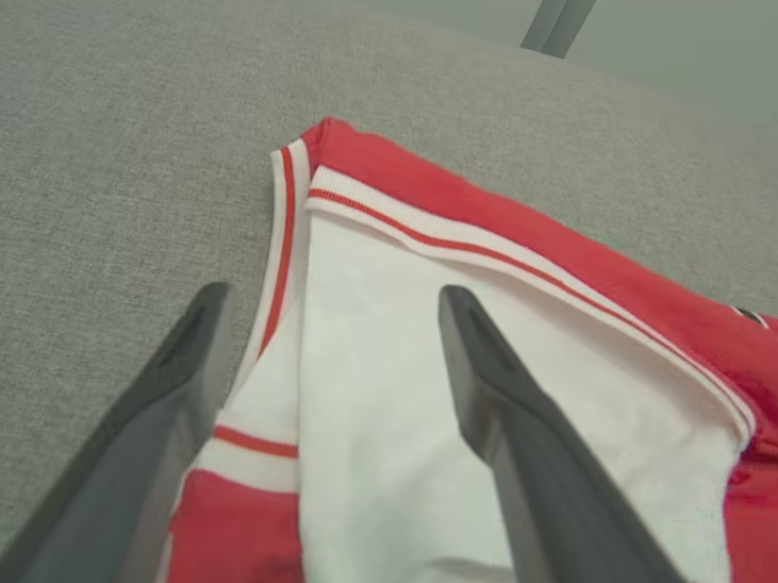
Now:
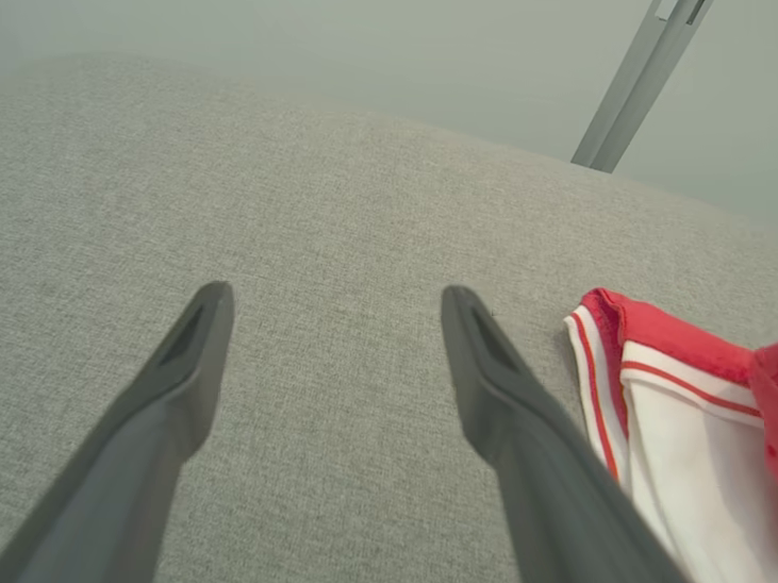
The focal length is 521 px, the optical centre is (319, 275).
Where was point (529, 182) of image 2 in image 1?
[477, 68]
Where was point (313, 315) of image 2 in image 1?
[212, 245]
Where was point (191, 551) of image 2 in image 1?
hidden
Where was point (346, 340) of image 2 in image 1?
[255, 275]
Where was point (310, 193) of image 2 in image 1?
[210, 87]
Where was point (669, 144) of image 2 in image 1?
[622, 28]
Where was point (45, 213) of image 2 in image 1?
out of view
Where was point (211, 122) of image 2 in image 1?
[84, 2]
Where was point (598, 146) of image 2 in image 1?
[548, 32]
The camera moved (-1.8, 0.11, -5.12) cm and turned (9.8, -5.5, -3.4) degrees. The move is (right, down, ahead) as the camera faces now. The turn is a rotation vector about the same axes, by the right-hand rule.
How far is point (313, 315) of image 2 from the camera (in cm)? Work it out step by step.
Same point in image 1: (212, 245)
Lens distortion: small
Corrected for the turn = (212, 245) rotated by (-9.8, 5.5, 3.4) degrees = (262, 329)
Parallax in x = 262 - 313 = -51 px
Pixels from centre = 262 - 319 = -57 px
Depth = (focal length * move right - pixels from centre * move ahead) / parallax = (521 * (-1.8) - (-57) * (-5.12)) / (-51) = (-937.8 - 291.84) / (-51) = -1229.64 / (-51) = 24.1 cm
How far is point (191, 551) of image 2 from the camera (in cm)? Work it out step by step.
Same point in image 1: hidden, so can't triangulate
Estimated depth ≈ 17.0 cm
